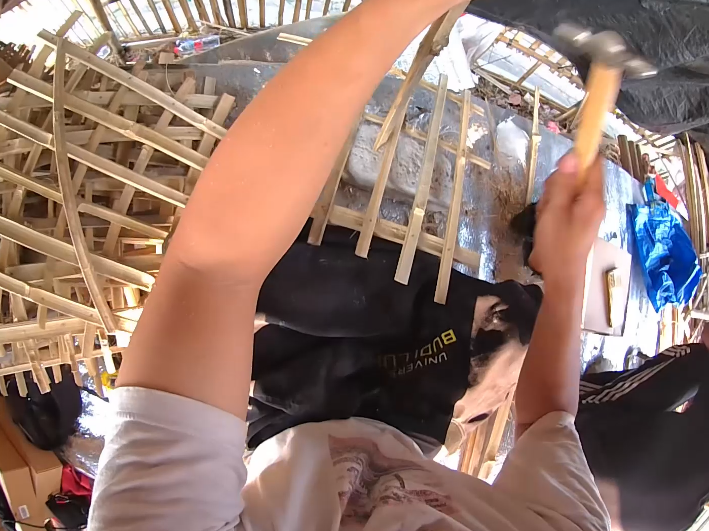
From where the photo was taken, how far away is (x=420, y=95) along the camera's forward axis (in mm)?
675

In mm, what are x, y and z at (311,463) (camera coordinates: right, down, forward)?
(-44, 188, 252)

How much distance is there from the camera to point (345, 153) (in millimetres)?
539

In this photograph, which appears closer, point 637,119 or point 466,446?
point 466,446

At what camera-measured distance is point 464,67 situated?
0.87m

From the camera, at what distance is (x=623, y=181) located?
0.82m

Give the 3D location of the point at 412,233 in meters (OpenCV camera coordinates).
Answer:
(0.099, -0.055, 0.528)

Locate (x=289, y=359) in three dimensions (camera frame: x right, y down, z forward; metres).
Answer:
(-0.100, 0.142, 0.453)

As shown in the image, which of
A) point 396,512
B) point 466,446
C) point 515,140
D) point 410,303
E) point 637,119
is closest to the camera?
point 396,512

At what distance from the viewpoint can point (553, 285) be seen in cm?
24.7

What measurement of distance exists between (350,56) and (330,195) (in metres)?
0.36

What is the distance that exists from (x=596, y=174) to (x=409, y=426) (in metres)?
0.45

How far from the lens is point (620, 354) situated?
768 mm

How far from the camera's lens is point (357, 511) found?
0.20 m

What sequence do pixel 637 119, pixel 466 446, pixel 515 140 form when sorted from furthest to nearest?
1. pixel 637 119
2. pixel 515 140
3. pixel 466 446

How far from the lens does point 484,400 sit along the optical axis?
45.7cm

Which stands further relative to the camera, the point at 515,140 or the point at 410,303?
the point at 515,140

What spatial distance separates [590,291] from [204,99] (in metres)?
0.97

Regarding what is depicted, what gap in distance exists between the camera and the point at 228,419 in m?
0.15

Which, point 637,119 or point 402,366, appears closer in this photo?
point 402,366

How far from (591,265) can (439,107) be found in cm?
54.7

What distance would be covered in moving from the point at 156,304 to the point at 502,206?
744 mm

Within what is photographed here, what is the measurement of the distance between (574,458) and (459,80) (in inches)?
41.89
